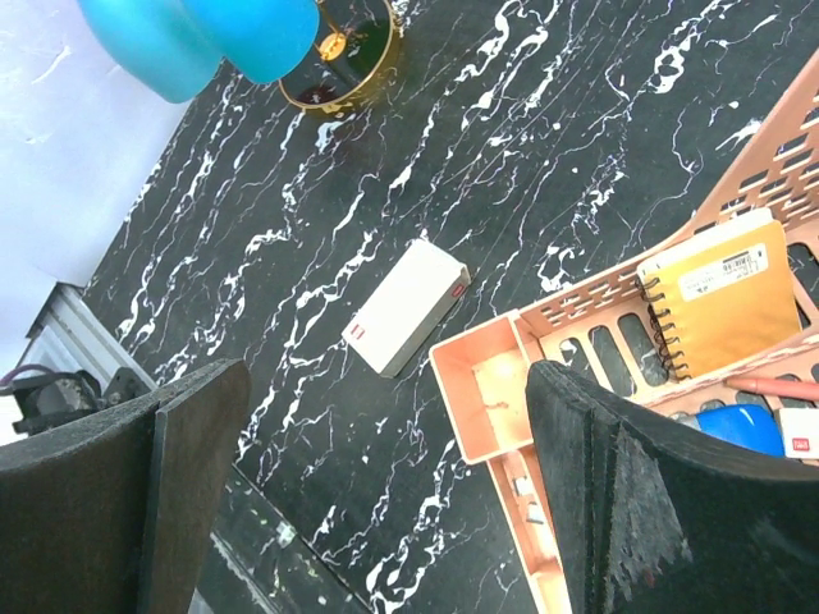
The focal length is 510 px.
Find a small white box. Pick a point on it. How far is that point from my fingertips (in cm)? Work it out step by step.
Where the fingertips would meet: at (383, 368), depth ≈ 14.9 cm
Small white box: at (428, 280), depth ≈ 43.0 cm
Forward = object depth - fingertip depth = 43.0 - 14.9 = 28.1 cm
Right of the fingertips ≈ 2.3 cm
Down from the fingertips ≈ -4.3 cm
Straight-line distance = √(forward² + right² + down²) = √(28.1² + 2.3² + (-4.3)²) = 28.5 cm
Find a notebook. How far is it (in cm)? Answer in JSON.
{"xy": [718, 291], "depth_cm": 30.8}
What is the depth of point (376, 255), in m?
0.50
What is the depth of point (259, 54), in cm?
38.8
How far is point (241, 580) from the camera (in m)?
0.48
